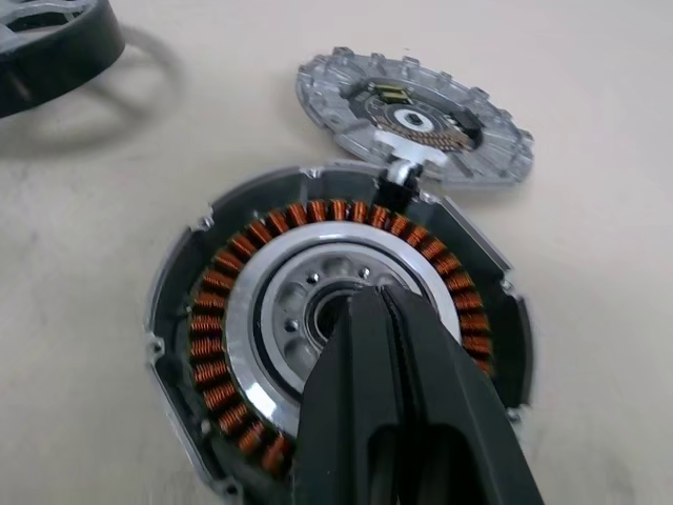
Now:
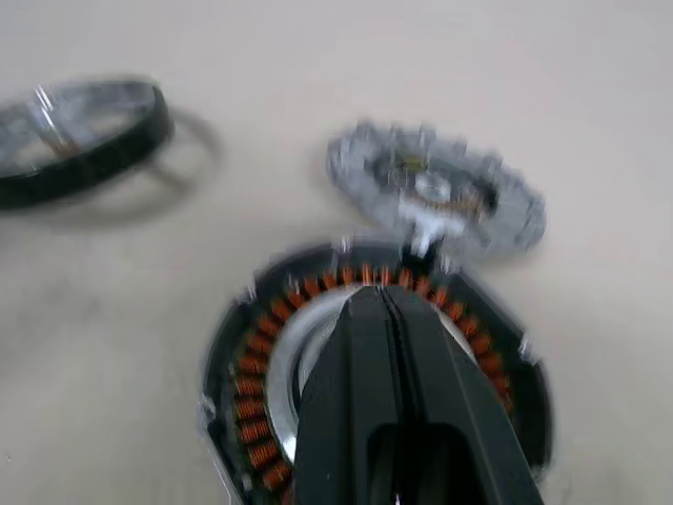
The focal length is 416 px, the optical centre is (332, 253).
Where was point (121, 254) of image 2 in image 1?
[65, 185]
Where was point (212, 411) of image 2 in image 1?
[161, 347]
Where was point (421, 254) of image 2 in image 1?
[399, 180]
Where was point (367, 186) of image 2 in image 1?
[342, 113]
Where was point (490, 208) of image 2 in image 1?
[475, 140]
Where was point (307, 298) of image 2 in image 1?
[273, 230]
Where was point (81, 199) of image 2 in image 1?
[18, 125]
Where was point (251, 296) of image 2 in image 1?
[207, 222]
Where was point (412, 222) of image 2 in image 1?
[390, 149]
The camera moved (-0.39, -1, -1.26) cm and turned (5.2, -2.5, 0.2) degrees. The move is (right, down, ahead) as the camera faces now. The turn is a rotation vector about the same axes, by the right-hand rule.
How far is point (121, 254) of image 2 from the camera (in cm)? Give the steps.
In image 1: (65, 185)
Lens distortion: small
With the camera's turn undone = (65, 185) rotated by (-5.2, 2.5, -0.2) degrees = (92, 225)
Disparity in x = 92 - 121 = -29 px
Pixels from centre = 92 - 332 = -240 px
Depth = (focal length × move right - pixels from centre × move ahead) / disparity = (416 × (-0.39) - (-240) × (-1.26)) / (-29) = (-162.24 - 302.4) / (-29) = -464.64 / (-29) = 16.0 cm
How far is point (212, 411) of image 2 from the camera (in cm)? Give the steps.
In image 1: (161, 347)
Lens distortion: small
With the camera's turn undone = (161, 347) rotated by (-5.2, 2.5, -0.2) degrees = (178, 386)
Disparity in x = 178 - 212 = -34 px
Pixels from centre = 178 - 332 = -154 px
Depth = (focal length × move right - pixels from centre × move ahead) / disparity = (416 × (-0.39) - (-154) × (-1.26)) / (-34) = (-162.24 - 194.04) / (-34) = -356.28 / (-34) = 10.5 cm
